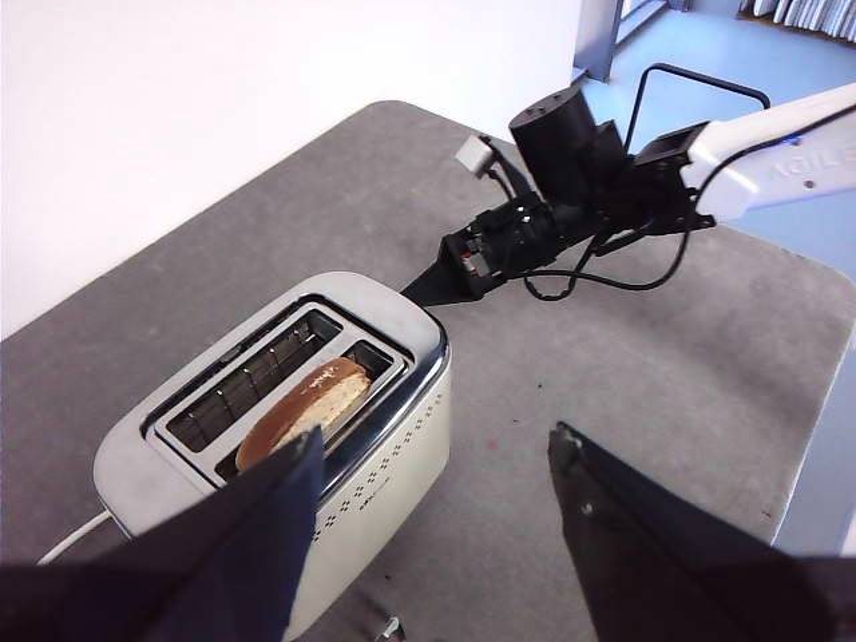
> In a horizontally flipped copy of this photo, which side of the toaster located at 167,455 would the bread located at 337,384 be on: right or left?
left
> Which way should I push the toaster located at 167,455 to get it farther from the bread located at 337,384: right or left, from the camera's view?
left
